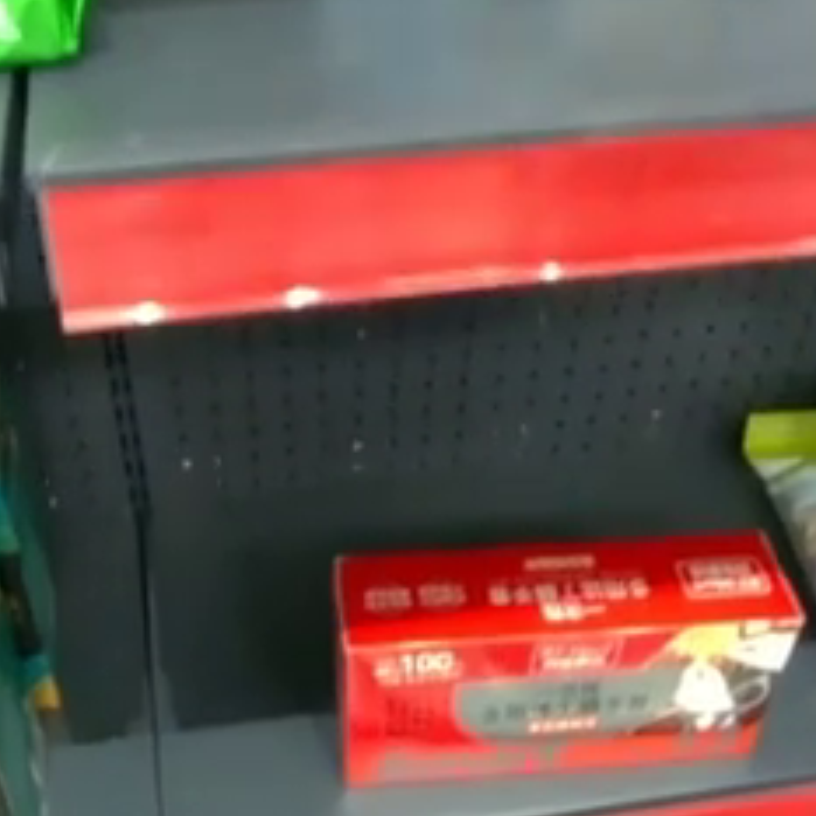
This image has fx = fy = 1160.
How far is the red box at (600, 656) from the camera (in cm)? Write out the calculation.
Real span ≈ 23.6 cm
Edges: (342, 670), (793, 646)
Span in the image = √((793 - 342)² + (670 - 646)²) = 452 px
Depth = focal length × real span / span in the image = 1160 × 23.6 / 452 = 60.6 cm
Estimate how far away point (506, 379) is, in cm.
79.4
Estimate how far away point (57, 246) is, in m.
0.325
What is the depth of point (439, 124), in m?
0.335
